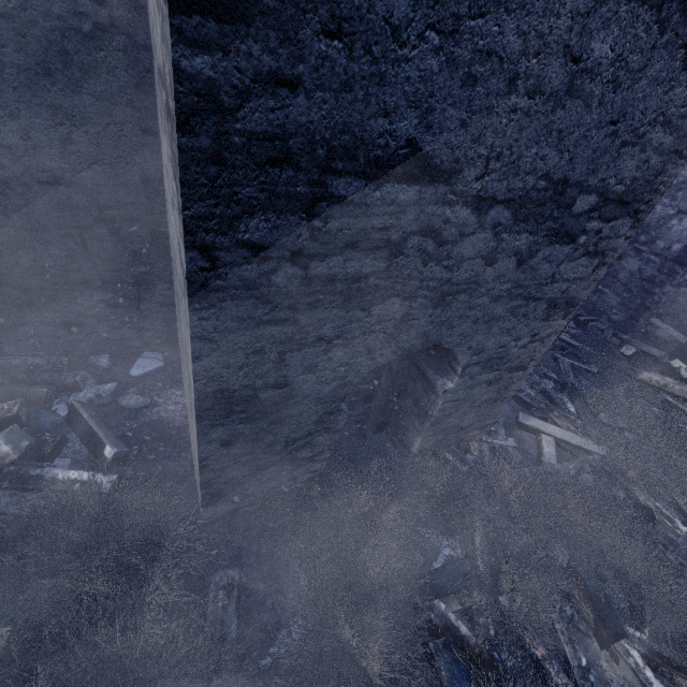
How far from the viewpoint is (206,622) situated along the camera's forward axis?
237 cm

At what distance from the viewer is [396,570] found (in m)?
2.88

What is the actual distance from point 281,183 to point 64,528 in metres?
2.99

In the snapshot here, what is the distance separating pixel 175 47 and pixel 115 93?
256cm

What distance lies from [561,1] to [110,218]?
380 centimetres

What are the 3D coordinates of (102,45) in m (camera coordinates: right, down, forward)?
(-1.87, -2.32, 2.67)

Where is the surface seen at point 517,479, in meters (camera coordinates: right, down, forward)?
(2.00, 1.55, 3.93)

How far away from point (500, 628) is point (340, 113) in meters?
3.81

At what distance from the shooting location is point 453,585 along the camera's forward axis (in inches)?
120

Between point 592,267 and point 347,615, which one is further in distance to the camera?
point 592,267

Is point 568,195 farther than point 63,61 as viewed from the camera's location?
No

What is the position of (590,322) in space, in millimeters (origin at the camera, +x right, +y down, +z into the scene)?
(5746, -486, 7977)

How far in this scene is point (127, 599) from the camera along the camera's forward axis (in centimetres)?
236

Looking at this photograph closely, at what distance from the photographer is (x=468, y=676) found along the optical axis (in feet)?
8.50

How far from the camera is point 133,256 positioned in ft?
12.2

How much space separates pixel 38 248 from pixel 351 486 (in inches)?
153

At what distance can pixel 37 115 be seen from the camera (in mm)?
2771

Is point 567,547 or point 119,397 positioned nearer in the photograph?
point 567,547

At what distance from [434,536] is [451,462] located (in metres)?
0.83

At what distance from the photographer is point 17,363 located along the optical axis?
3.80 metres

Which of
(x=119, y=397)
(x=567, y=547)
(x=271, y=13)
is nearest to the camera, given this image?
(x=271, y=13)

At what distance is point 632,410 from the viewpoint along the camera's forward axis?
5695 mm

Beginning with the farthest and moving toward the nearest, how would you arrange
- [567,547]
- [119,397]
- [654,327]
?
[654,327] → [119,397] → [567,547]
